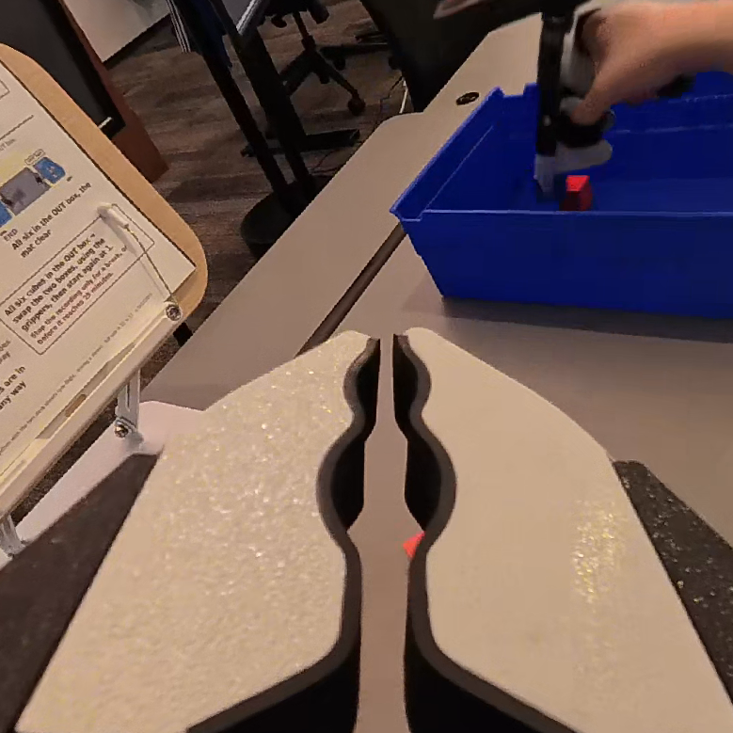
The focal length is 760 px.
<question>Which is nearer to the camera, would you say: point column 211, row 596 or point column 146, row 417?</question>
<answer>point column 211, row 596</answer>
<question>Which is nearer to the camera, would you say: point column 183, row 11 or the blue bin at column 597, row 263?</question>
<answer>blue bin at column 597, row 263</answer>
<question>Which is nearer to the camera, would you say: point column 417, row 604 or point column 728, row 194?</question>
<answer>point column 417, row 604</answer>
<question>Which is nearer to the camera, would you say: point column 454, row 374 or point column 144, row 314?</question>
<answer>point column 454, row 374</answer>
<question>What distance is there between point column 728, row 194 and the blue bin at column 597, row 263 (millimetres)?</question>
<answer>186</answer>
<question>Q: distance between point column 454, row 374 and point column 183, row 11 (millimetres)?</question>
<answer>2230</answer>
